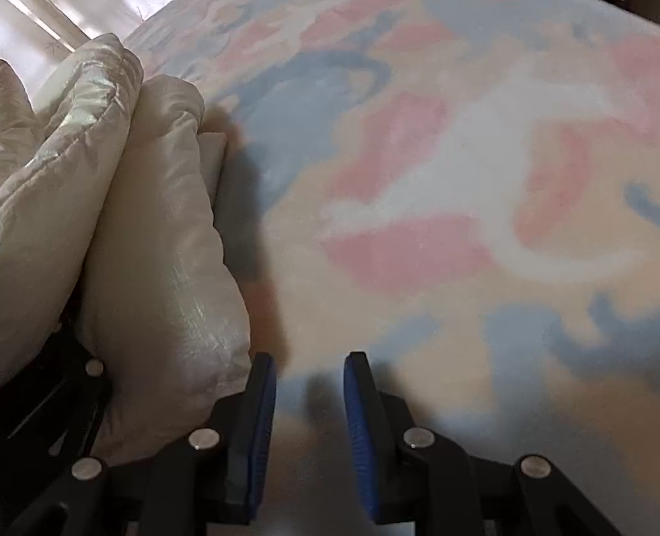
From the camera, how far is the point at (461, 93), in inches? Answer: 7.4 inches
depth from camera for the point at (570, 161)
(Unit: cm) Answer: 13.5 centimetres
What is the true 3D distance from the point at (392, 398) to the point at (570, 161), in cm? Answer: 12.0 centimetres
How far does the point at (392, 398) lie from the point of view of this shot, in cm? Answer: 9.7 centimetres
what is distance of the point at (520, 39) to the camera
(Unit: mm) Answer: 190 millimetres
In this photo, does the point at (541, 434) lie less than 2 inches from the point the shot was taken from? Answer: No
